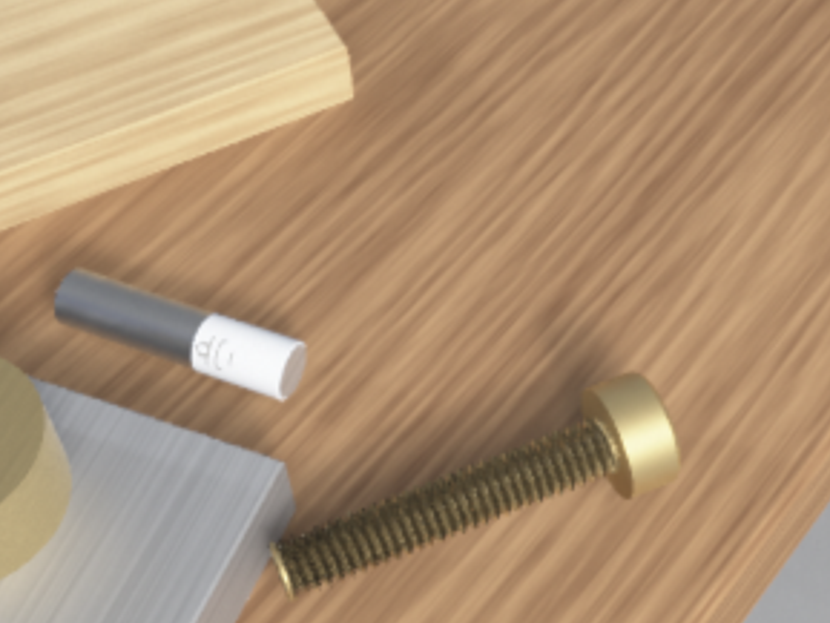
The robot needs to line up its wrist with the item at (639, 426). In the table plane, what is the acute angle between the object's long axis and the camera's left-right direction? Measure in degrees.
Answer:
22
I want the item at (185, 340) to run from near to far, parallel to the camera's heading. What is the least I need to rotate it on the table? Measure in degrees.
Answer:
61
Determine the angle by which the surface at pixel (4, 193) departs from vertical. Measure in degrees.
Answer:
0
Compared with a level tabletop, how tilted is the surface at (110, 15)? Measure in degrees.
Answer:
0
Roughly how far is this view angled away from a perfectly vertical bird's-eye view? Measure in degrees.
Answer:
37
